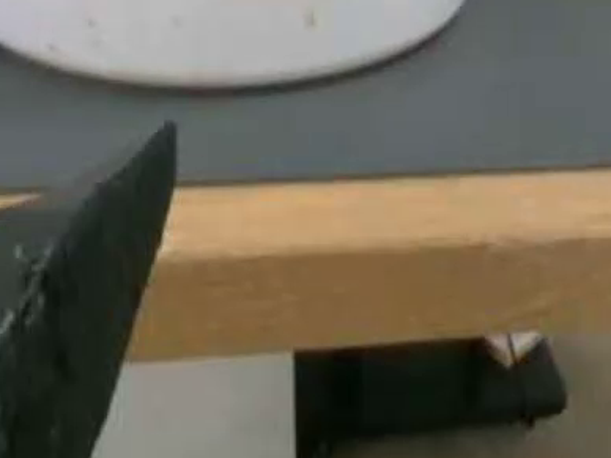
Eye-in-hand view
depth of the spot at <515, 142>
23.1 cm or so.
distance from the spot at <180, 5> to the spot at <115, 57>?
Around 2.5 cm.
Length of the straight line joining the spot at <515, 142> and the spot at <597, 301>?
Roughly 4.4 cm in a straight line.
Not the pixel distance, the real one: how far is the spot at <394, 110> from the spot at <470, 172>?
Estimated: 3.5 cm.
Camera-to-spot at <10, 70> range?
26.5 cm, roughly.
